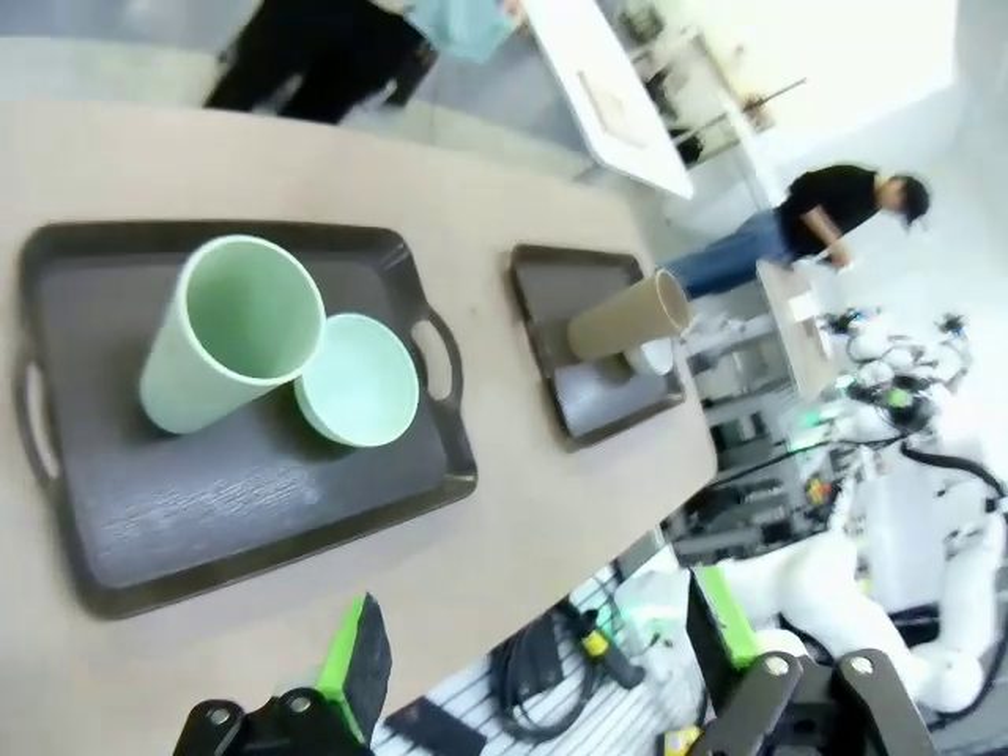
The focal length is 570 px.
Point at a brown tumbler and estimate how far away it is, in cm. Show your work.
Position in the image: (622, 320)
Edges: (573, 351), (684, 295)
Span in pixels = √((684 - 573)² + (351 - 295)²) = 124 px
True span ≈ 17.4 cm
Distance from the camera = focal length · true span / span in pixels = 570 · 17.4 / 124 = 80.0 cm
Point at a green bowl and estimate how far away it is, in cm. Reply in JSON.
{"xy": [358, 380], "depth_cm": 46.9}
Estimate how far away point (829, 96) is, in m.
3.307
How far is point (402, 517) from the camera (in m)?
0.490
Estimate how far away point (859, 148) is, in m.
3.505
